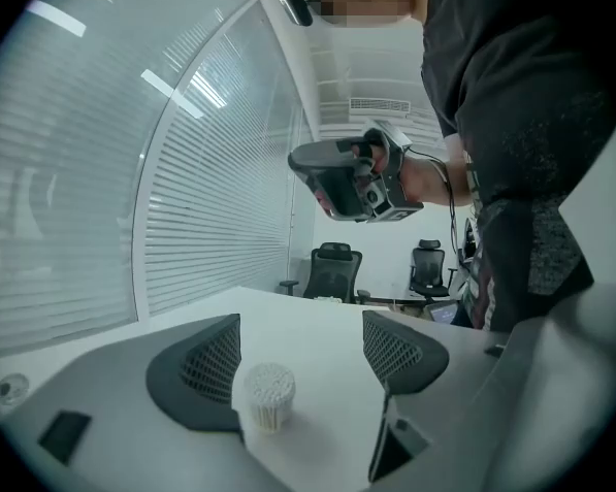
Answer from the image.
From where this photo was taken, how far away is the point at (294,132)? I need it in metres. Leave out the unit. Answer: 1.11
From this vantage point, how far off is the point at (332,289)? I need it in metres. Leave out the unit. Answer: 1.54
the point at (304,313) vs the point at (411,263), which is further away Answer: point at (411,263)
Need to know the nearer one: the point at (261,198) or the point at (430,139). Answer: point at (261,198)
